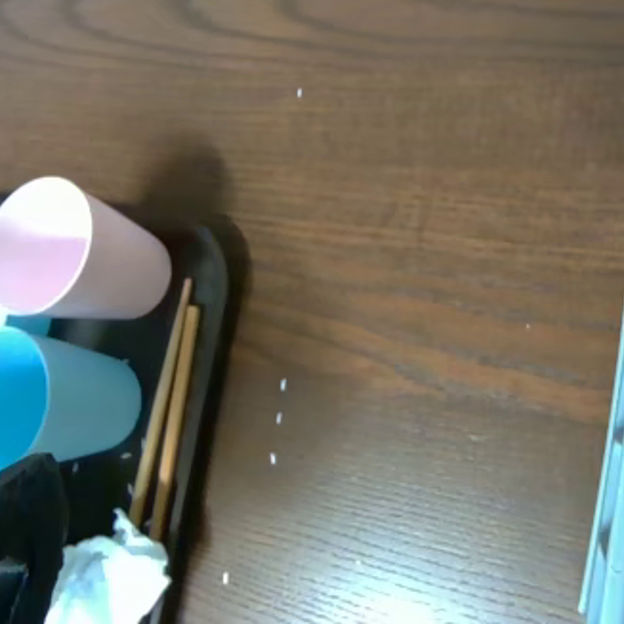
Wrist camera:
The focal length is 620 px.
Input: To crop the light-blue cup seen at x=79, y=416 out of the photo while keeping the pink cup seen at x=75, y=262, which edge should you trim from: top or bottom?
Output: bottom
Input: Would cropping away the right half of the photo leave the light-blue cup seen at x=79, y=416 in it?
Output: yes
